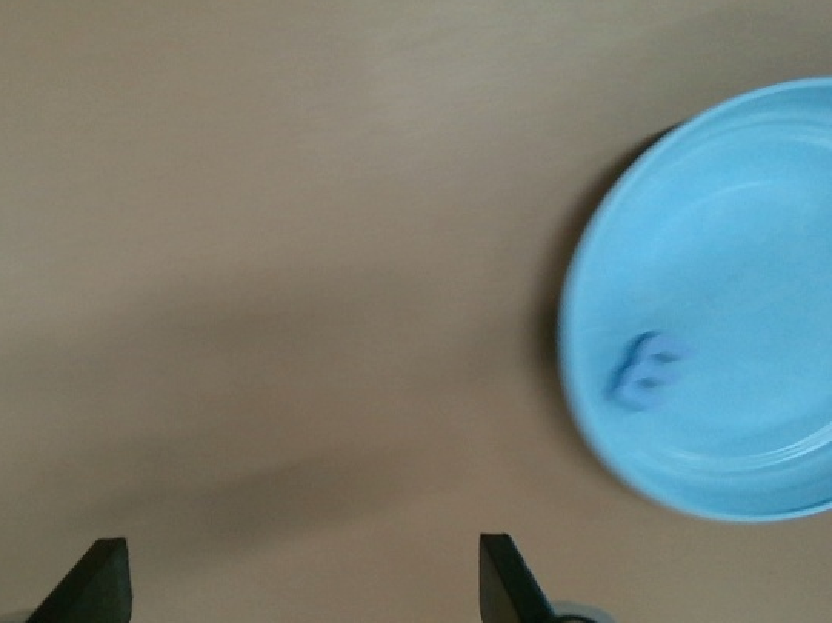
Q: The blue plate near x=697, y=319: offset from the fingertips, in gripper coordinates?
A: Right 176 mm / up 52 mm / forward 115 mm
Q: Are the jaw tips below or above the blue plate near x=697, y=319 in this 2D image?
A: Below
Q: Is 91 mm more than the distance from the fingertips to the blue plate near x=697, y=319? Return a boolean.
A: False
